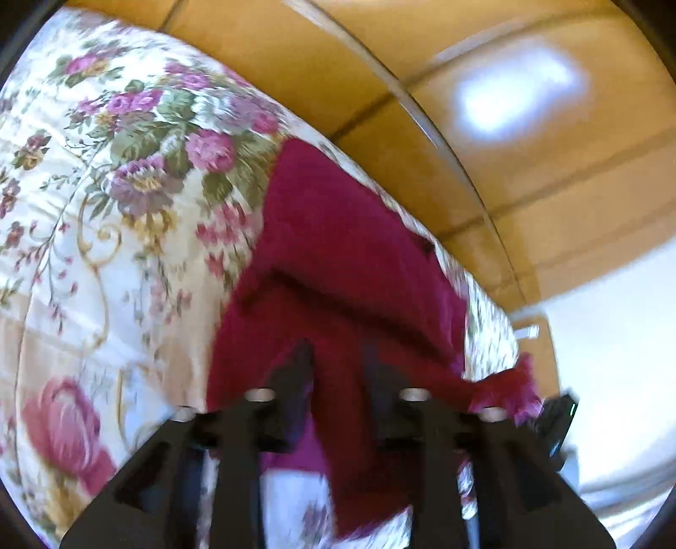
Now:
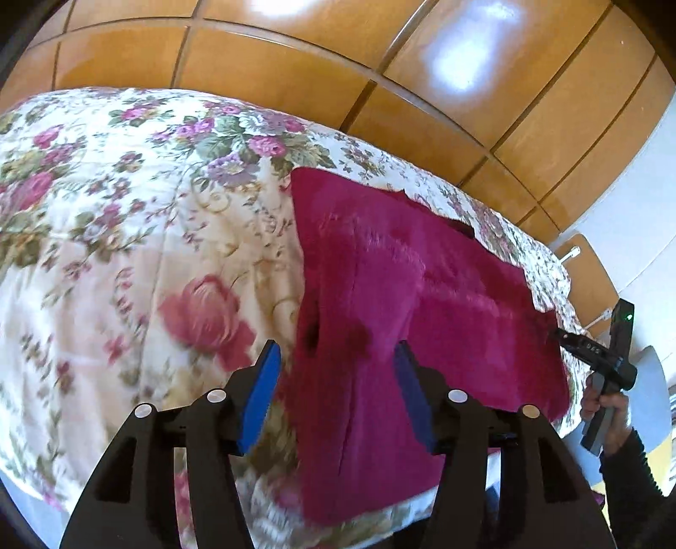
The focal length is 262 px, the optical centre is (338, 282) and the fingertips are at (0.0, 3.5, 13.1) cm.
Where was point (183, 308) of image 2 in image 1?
[43, 420]
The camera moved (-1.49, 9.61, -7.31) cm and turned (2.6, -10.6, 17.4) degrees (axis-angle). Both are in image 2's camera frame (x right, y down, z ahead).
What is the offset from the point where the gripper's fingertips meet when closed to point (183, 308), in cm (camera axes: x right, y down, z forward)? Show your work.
Same point in image 1: (43, 420)
Lens distortion: too large to triangulate
Estimated depth ≈ 14.1 cm
Right of the camera ≈ -9.6 cm
Down from the camera ≈ 1.6 cm
From the fingertips = (right, down, depth) - fingertips = (-9.6, 1.6, 14.1) - (0.0, 3.5, 13.1) = (-9.6, -1.9, 1.0) cm
Is that point where the fingertips would close? no
